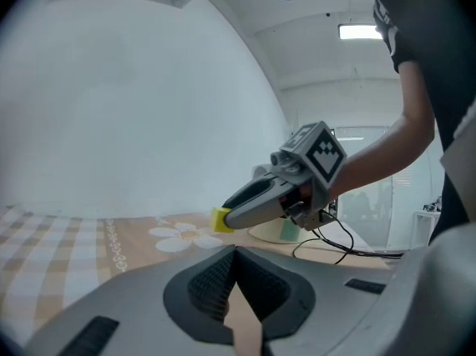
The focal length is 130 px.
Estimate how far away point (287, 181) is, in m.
0.160
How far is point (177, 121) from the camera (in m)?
0.459
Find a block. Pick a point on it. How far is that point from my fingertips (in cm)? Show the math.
Where the fingertips would meet: pixel (244, 238), depth ≈ 11.0 cm
Block: pixel (220, 218), depth ≈ 16.8 cm
Ahead = object depth - fingertip depth = 16.8 - 11.0 = 5.8 cm
Right of the fingertips ≈ -3.0 cm
Down from the fingertips ≈ -0.1 cm
Total distance = √(ahead² + right² + down²) = √(5.8² + (-3.0)² + (-0.1)²) = 6.5 cm
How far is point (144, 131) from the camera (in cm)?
35.6
